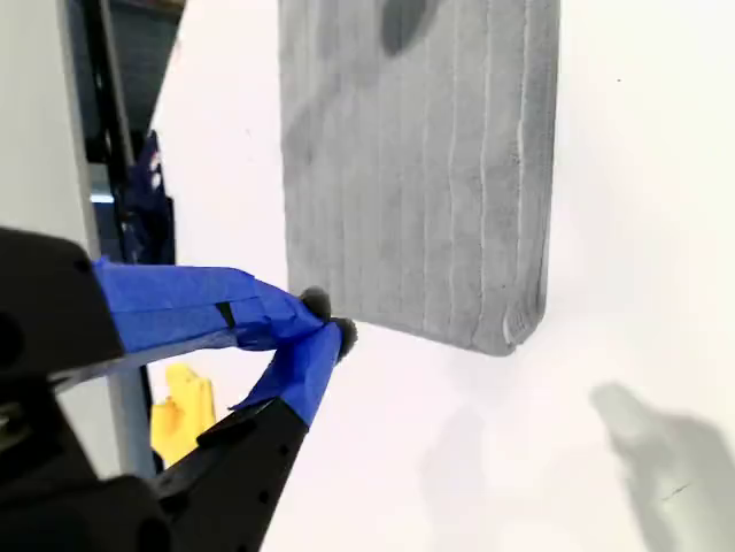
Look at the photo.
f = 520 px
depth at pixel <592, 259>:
8.8 inches
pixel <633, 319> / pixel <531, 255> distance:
2.0 inches
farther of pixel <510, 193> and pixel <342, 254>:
pixel <342, 254>
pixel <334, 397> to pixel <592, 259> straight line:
8.1 inches
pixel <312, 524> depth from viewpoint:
15.8 inches
